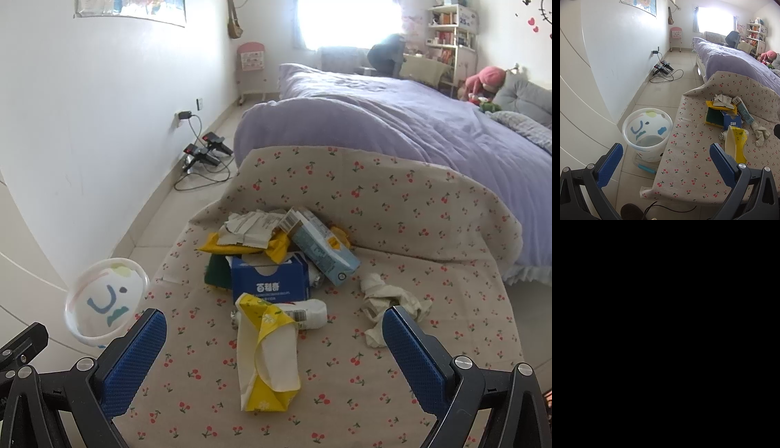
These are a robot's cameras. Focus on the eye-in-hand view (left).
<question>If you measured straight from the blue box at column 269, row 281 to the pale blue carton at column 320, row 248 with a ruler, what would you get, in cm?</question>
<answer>7.6 cm</answer>
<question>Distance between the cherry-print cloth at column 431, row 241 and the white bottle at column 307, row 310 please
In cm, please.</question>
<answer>23.4 cm</answer>
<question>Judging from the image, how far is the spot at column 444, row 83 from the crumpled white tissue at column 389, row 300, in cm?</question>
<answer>308.5 cm</answer>
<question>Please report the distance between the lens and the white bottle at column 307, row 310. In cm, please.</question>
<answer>27.5 cm</answer>
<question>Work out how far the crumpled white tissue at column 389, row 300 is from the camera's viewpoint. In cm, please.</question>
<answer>27.6 cm</answer>
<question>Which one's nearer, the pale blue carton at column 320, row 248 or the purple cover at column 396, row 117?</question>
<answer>The pale blue carton</answer>
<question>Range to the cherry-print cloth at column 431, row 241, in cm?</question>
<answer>34.0 cm</answer>
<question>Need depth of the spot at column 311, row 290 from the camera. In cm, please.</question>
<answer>33.9 cm</answer>
